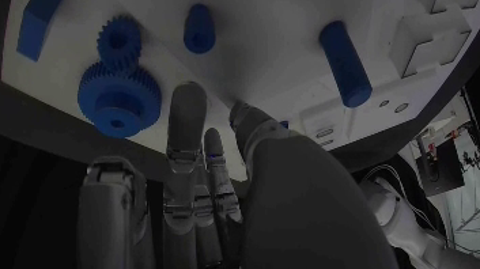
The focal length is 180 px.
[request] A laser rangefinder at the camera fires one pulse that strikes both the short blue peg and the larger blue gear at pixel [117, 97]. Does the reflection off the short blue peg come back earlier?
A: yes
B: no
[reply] A: yes
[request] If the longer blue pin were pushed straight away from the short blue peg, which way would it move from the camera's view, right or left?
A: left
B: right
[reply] B: right
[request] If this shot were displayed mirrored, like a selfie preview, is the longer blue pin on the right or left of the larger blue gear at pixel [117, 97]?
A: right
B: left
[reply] B: left
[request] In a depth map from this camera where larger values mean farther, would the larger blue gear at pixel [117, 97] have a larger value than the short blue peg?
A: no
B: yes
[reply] B: yes
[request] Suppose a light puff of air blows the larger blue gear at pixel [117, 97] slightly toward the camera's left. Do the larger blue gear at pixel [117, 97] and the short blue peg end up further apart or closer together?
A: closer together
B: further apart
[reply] B: further apart
